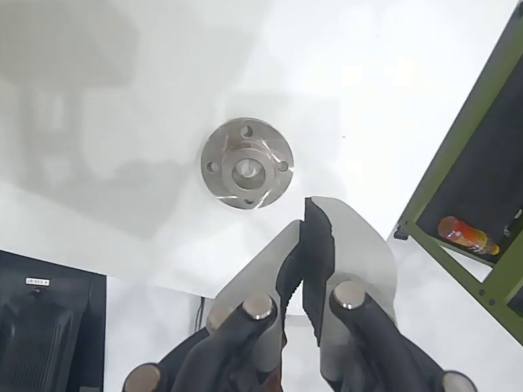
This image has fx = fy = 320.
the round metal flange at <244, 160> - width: 5.5 cm.
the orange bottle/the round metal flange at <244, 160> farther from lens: The orange bottle.
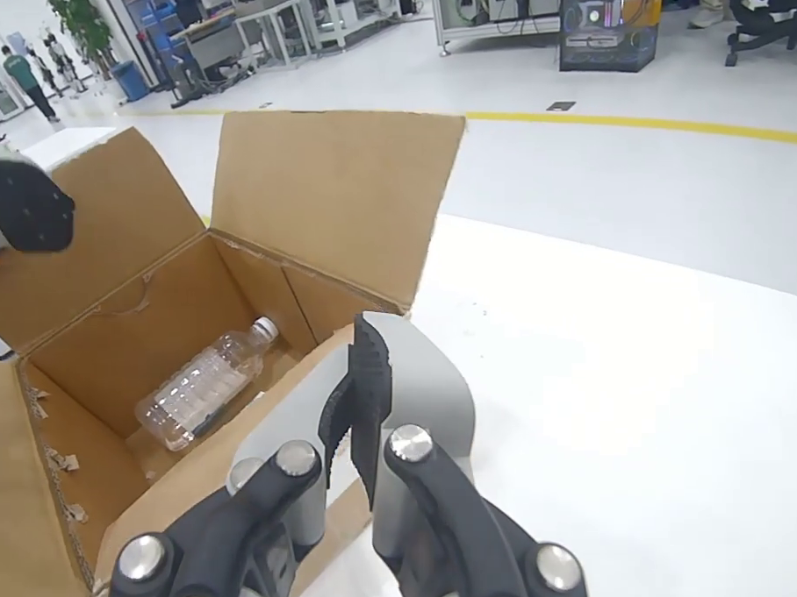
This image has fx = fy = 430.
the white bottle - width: 6.4 cm.
